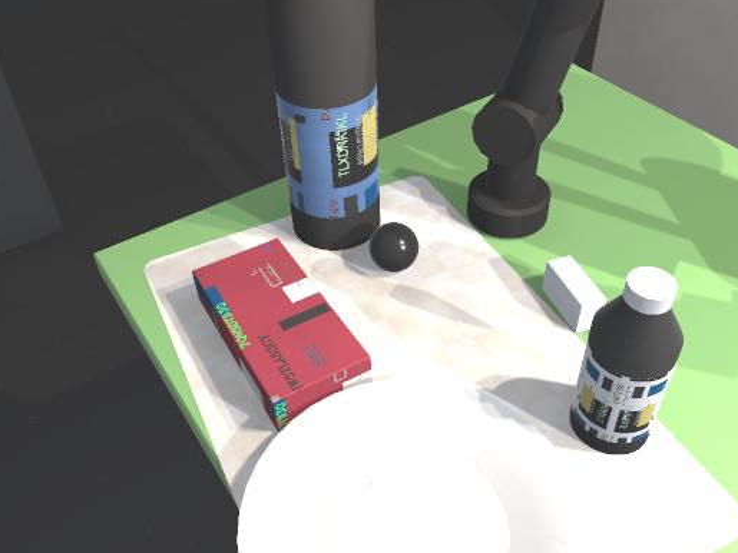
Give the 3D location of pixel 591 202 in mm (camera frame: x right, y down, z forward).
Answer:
(226, -75, 757)

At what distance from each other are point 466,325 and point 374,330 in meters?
0.079

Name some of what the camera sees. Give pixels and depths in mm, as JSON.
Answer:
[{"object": "box", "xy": [280, 330], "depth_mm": 591}, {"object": "ball", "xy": [393, 247], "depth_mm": 659}, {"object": "plate", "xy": [413, 513], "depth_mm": 509}, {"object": "bottle", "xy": [628, 364], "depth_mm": 477}]

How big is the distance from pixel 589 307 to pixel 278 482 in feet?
0.935

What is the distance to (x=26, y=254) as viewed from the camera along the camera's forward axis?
6.793 feet

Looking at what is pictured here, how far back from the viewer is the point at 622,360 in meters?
0.477

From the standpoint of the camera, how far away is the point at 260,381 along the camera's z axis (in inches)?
21.84

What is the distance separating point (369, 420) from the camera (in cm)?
55.6

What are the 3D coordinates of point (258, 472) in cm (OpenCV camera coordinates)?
(-7.6, 13.5, 51.6)

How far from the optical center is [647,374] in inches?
18.90

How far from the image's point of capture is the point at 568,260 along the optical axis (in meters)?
0.646

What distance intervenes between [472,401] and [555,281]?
14.7 centimetres

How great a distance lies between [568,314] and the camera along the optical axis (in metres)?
0.633

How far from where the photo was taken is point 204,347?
0.630 meters
